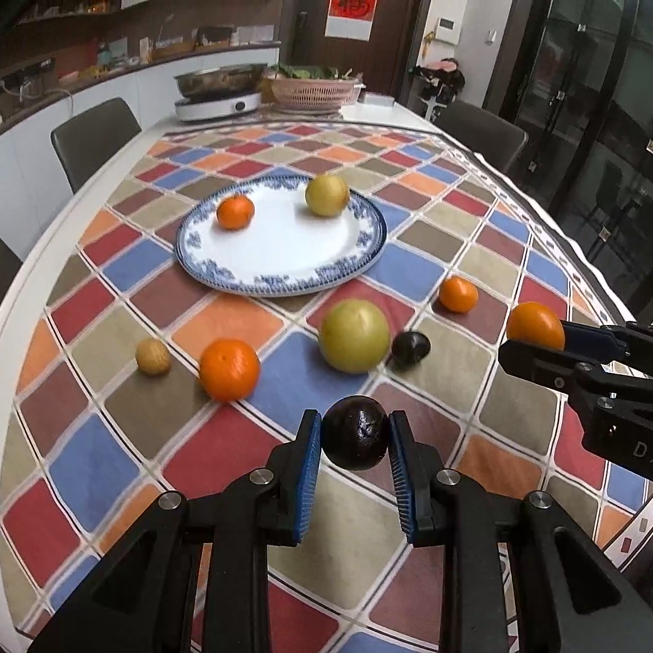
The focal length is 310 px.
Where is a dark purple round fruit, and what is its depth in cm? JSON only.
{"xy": [356, 429], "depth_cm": 10.6}
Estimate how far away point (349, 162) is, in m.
0.441
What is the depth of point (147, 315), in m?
0.218
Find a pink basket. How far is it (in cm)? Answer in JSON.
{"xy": [295, 94], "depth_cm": 57.0}
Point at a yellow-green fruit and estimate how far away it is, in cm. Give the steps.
Pixel: (353, 334)
Edge pixels: (354, 299), (354, 373)
Size in pixels = 373 - 299 = 74 px
Actual size ~ 4.7 cm
Distance from the camera = focal length * actual size / size in pixels = 310 * 4.7 / 74 = 19.7 cm
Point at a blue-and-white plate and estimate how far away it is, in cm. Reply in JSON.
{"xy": [289, 252], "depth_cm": 27.8}
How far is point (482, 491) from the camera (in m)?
0.070
